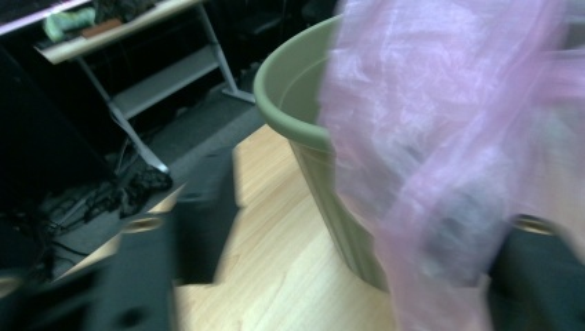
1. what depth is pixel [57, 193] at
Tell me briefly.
About 1.8 metres.
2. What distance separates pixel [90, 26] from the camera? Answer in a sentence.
It's 1.3 metres away.
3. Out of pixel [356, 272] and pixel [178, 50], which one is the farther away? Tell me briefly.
Pixel [178, 50], by depth.
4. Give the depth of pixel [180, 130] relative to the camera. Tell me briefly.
Depth: 2.0 metres.
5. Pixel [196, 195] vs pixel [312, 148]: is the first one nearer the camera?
Yes
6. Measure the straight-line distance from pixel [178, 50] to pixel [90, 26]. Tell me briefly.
0.7 metres or so.
